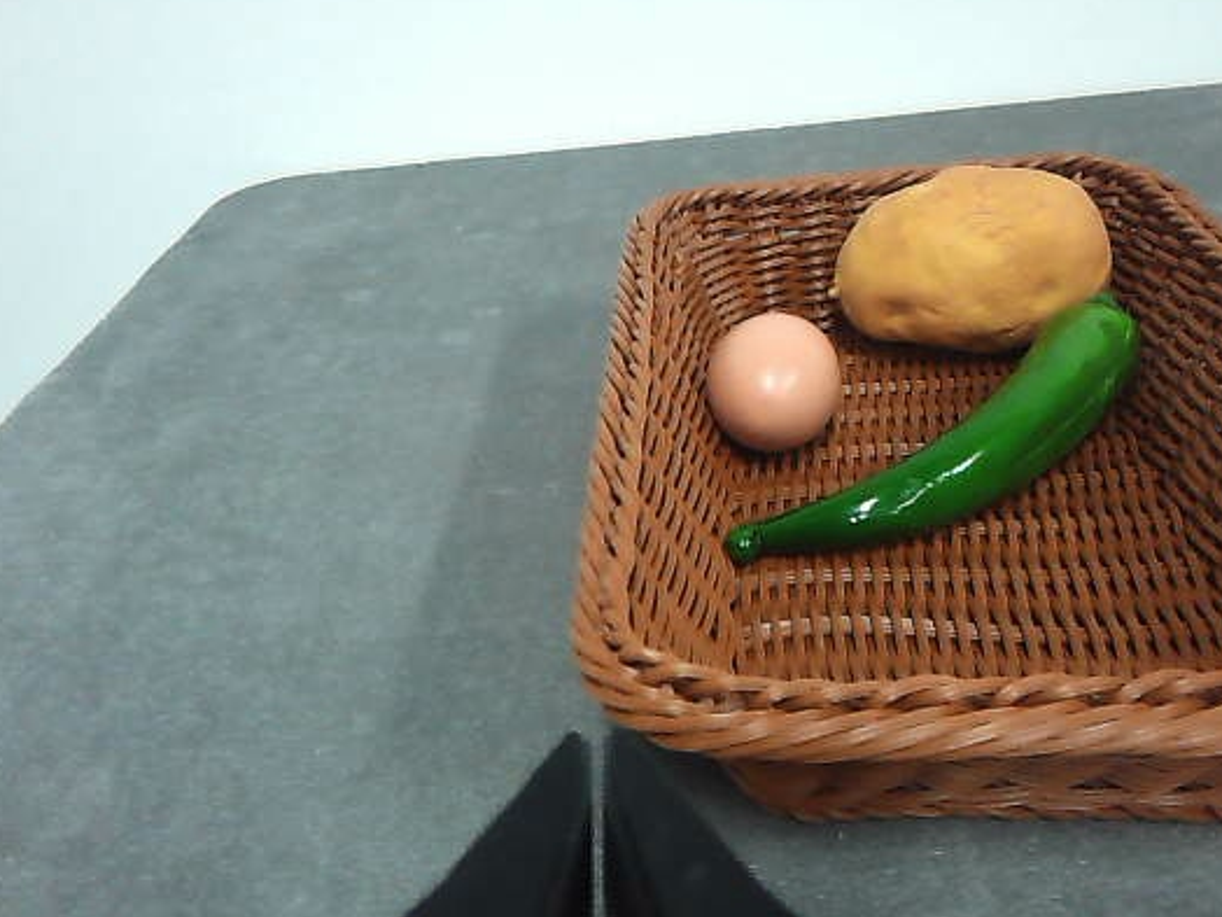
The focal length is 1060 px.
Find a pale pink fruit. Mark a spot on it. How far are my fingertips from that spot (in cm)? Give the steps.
Where the fingertips would meet: at (607, 762), depth ≈ 12.3 cm
Pale pink fruit: at (777, 379), depth ≈ 33.0 cm
Ahead = object depth - fingertip depth = 33.0 - 12.3 = 20.7 cm
Right of the fingertips ≈ 5.5 cm
Down from the fingertips ≈ -7.0 cm
Distance = √(ahead² + right² + down²) = √(20.7² + 5.5² + (-7.0)²) = 22.5 cm
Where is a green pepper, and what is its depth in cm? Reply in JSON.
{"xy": [950, 458], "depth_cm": 30.4}
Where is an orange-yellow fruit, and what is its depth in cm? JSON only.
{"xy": [975, 253], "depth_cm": 35.6}
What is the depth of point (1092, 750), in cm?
18.6
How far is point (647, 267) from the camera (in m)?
0.369
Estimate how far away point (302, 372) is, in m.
0.473
